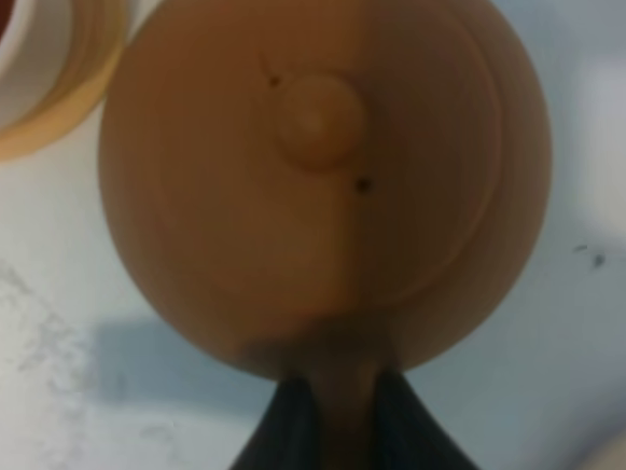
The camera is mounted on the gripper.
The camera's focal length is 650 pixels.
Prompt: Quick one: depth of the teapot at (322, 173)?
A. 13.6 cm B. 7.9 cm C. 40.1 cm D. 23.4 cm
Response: A

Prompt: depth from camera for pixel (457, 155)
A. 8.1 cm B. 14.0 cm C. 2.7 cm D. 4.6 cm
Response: B

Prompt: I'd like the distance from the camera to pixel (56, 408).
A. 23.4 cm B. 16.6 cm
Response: B

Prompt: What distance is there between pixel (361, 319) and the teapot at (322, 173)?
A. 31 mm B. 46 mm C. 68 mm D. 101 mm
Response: A

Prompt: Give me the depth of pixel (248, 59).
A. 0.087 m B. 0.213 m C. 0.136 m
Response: C

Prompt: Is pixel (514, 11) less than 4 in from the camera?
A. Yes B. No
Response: B

